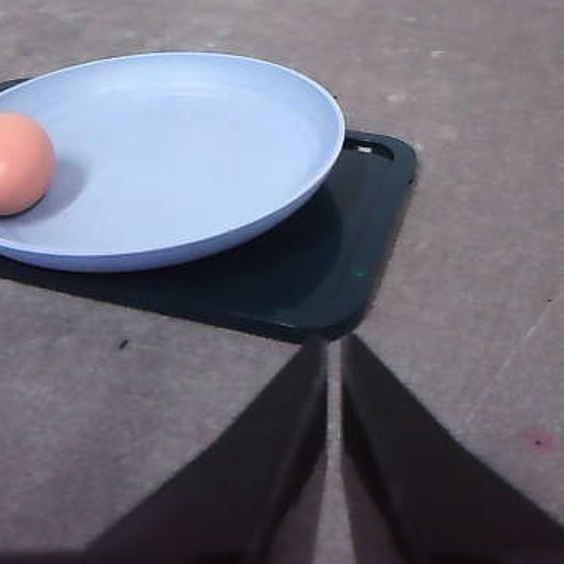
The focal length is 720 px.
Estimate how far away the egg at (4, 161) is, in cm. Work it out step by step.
True size ≈ 5.0 cm
Edge pixels: (4, 112), (4, 215)
Apparent size = 215 - 112 = 103 px
Distance from the camera = focal length · true size / apparent size = 720 · 5.0 / 103 = 35.0 cm
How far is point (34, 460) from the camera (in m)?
0.242
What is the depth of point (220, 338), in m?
0.291
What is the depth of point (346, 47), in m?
0.553
